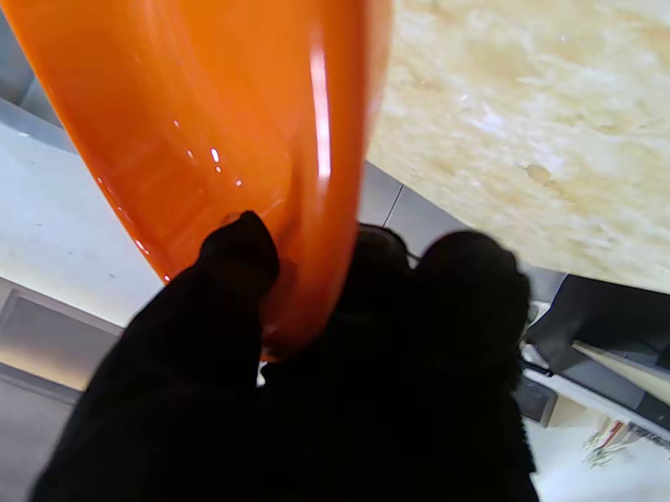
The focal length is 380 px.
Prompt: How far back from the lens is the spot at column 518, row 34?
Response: I'd estimate 23.9 centimeters.

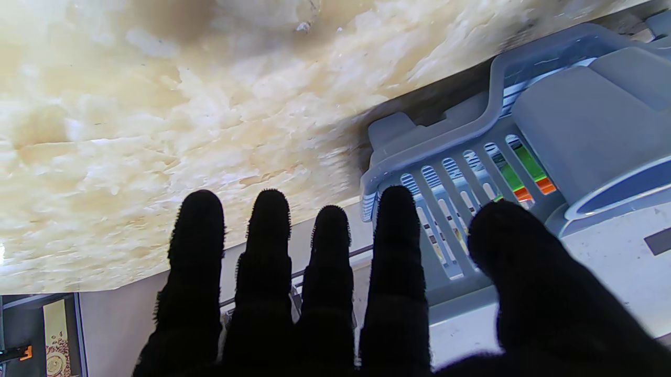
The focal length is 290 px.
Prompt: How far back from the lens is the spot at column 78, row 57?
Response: I'd estimate 15.2 centimeters.

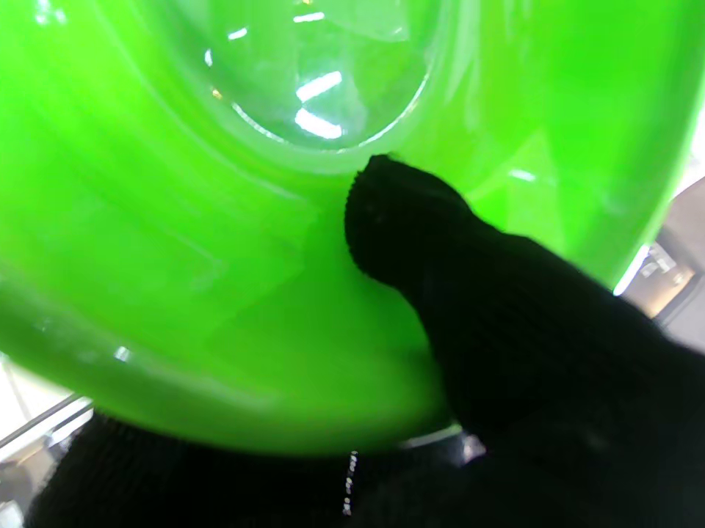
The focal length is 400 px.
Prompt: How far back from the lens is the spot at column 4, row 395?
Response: I'd estimate 45.0 centimeters.

